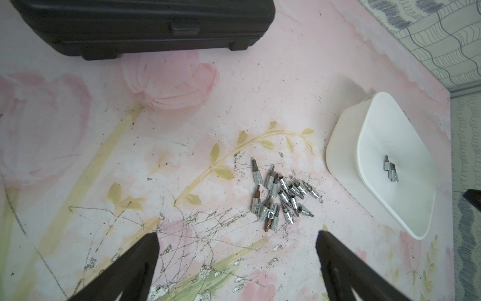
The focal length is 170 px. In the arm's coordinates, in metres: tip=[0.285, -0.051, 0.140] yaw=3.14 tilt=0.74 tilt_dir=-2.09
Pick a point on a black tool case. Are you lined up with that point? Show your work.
Black tool case: pixel (96, 29)
Where the gripper would land if it went straight down: (196, 206)
Gap right in the image: about -0.096 m
Gap up in the image: about 0.146 m
Image right, in the arm's axes = (cos(yaw), sin(yaw)) = (cos(3.14), sin(3.14)) = (-1.000, 0.002)
Image up, in the arm's axes = (-sin(yaw), cos(yaw)) = (-0.002, -1.000)
Move = gap right * image right + gap up * image up = -0.096 * (-1.000, 0.002) + 0.146 * (-0.002, -1.000) = (0.096, -0.146) m
Goal = tip + move = (0.285, -0.051) + (0.096, -0.146) = (0.381, -0.197) m
Length of the move = sqrt(0.096^2 + (-0.146)^2) = 0.175 m
Lined up (within 0.02 m)? 0.175 >= 0.02, so no
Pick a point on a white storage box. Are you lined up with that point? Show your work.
White storage box: pixel (374, 132)
Where the gripper would land if it went straight down: (196, 206)
Gap right in the image: about 0.364 m
Gap up in the image: about 0.117 m
Image right, in the arm's axes = (cos(yaw), sin(yaw)) = (cos(3.14), sin(3.14)) = (-1.000, 0.002)
Image up, in the arm's axes = (-sin(yaw), cos(yaw)) = (-0.002, -1.000)
Move = gap right * image right + gap up * image up = 0.364 * (-1.000, 0.002) + 0.117 * (-0.002, -1.000) = (-0.364, -0.116) m
Goal = tip + move = (0.285, -0.051) + (-0.364, -0.116) = (-0.079, -0.167) m
Length of the move = sqrt((-0.364)^2 + (-0.116)^2) = 0.382 m
Lined up (within 0.02 m)? 0.382 >= 0.02, so no
